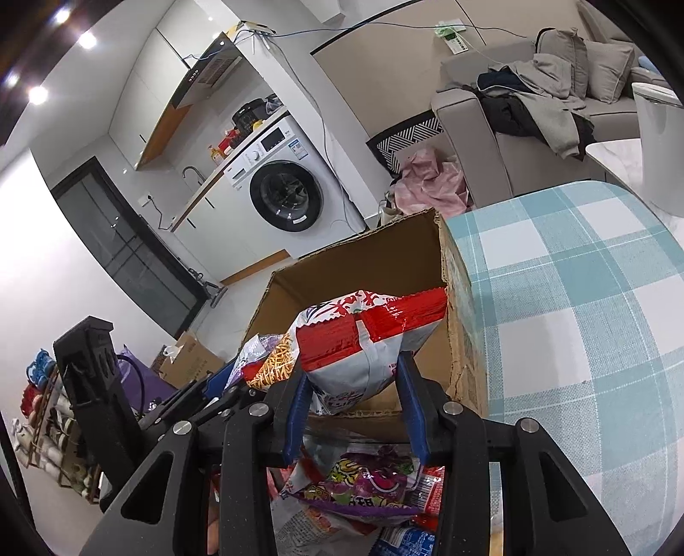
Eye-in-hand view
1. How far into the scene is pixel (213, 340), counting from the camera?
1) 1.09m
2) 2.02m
2)
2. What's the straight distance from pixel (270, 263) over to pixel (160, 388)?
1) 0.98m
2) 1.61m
2)
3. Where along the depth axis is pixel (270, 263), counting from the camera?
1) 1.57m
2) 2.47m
2)
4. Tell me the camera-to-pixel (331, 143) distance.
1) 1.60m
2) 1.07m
1)
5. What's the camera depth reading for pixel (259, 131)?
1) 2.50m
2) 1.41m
2)
